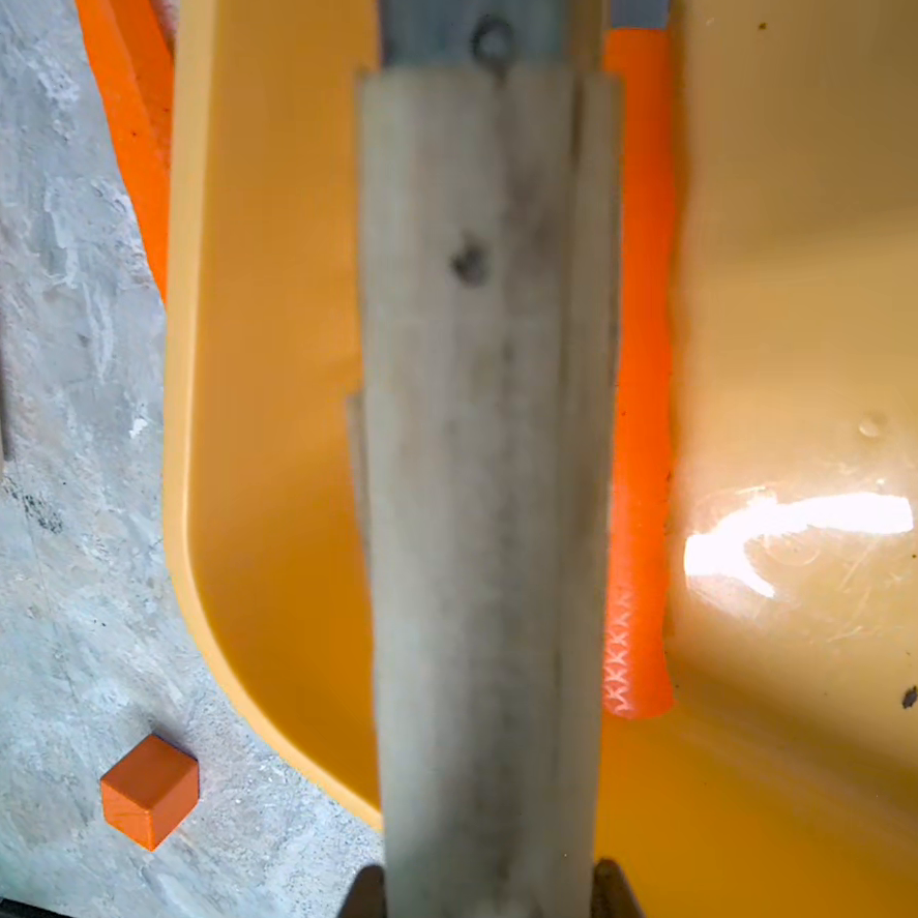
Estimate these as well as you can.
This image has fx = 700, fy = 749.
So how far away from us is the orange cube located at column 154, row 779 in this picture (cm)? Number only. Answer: 31.4
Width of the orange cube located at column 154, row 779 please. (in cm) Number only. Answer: 3.9
